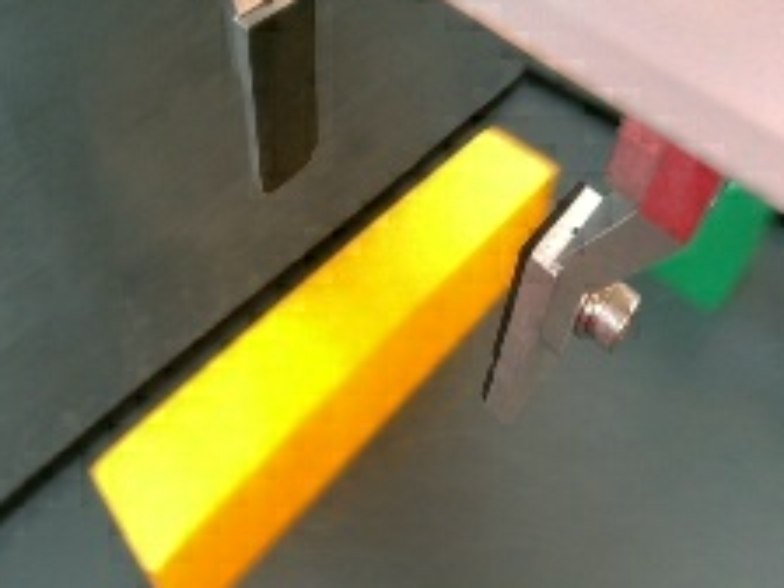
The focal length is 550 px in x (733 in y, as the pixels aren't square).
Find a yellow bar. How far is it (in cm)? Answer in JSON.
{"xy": [222, 467], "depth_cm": 16.8}
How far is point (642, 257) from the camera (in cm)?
9.8
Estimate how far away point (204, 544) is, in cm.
16.5
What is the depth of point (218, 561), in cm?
17.5
